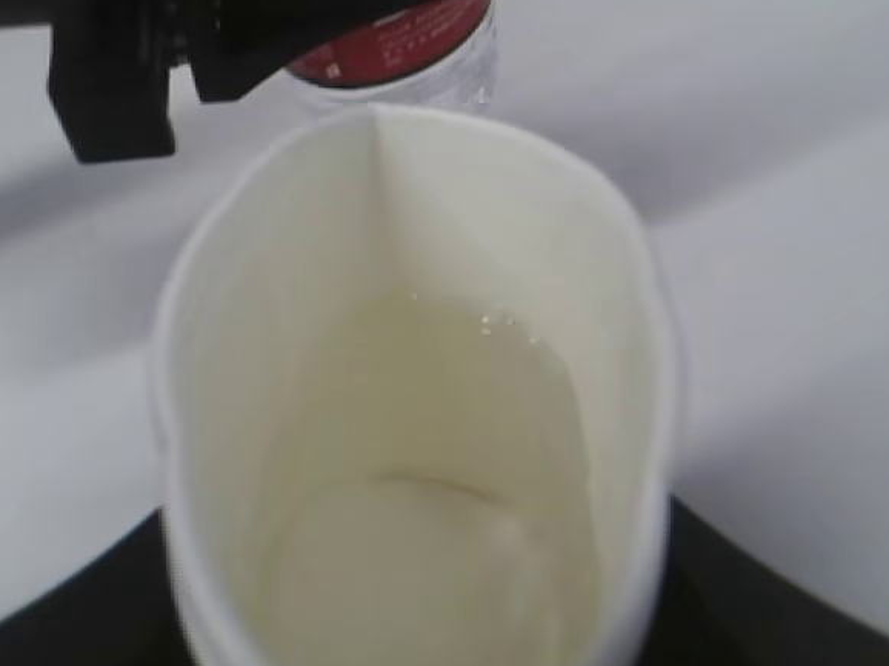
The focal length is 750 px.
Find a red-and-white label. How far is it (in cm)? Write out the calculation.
Pixel: (380, 53)
Edges: (311, 81), (488, 9)
Apparent size = √((488 - 311)² + (81 - 9)²) = 191 px
Real size ≈ 6.3 cm
Distance from the camera = focal length × real size / apparent size = 750 × 6.3 / 191 = 24.7 cm
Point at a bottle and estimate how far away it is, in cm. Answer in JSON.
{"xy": [428, 56], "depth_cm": 24.3}
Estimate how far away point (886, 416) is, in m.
0.225
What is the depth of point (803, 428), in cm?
22.8
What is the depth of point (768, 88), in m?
0.348
